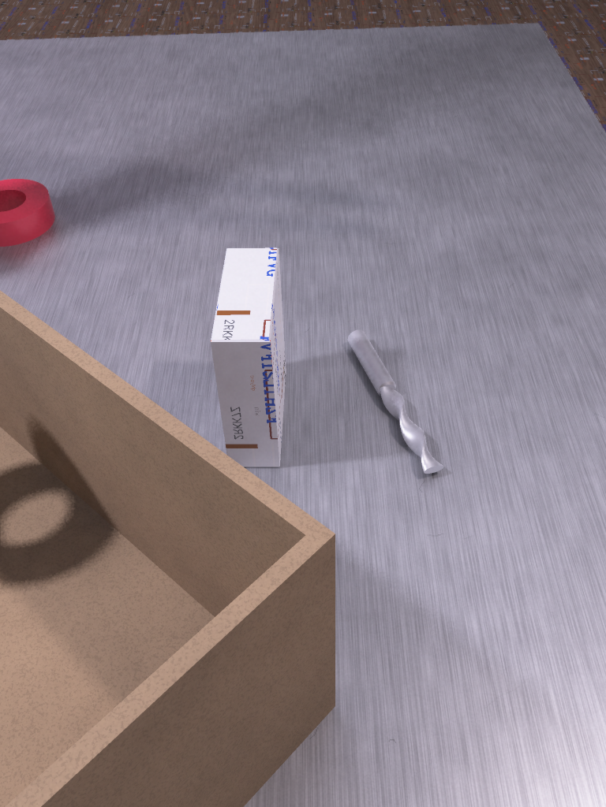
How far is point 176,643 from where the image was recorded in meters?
0.343

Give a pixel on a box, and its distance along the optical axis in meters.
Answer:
[250, 356], 0.362 meters

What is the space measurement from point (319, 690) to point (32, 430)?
197mm

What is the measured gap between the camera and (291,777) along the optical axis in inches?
11.99

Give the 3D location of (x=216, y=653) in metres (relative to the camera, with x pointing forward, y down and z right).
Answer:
(0.218, 0.069, -0.024)

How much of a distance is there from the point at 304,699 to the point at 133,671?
0.278 ft

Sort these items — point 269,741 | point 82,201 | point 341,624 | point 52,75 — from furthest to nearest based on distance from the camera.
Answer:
point 52,75 → point 82,201 → point 341,624 → point 269,741

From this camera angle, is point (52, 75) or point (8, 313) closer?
point (8, 313)

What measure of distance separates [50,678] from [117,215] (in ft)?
1.236

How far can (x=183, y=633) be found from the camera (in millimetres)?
346

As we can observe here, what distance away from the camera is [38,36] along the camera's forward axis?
2928 millimetres

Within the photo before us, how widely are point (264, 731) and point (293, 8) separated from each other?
324.9 cm

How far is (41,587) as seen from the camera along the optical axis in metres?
0.365

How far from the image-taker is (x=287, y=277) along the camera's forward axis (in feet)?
1.767

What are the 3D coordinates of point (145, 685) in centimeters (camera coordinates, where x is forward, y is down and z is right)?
(20.7, 7.4, -4.1)

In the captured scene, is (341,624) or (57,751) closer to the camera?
(57,751)

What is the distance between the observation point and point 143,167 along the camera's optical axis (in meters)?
0.656

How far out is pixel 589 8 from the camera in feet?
9.766
